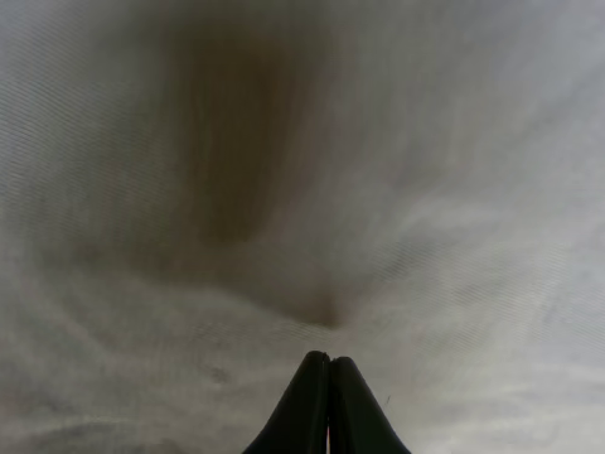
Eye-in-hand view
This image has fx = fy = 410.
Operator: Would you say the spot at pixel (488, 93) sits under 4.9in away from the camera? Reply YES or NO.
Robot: YES
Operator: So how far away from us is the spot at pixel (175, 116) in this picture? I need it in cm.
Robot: 9.3cm
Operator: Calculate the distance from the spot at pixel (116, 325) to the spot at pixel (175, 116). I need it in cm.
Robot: 5.8cm
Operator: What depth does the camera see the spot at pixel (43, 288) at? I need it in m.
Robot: 0.109m
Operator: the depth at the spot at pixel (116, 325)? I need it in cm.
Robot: 11.2cm
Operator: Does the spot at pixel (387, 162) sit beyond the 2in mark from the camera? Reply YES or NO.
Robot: YES
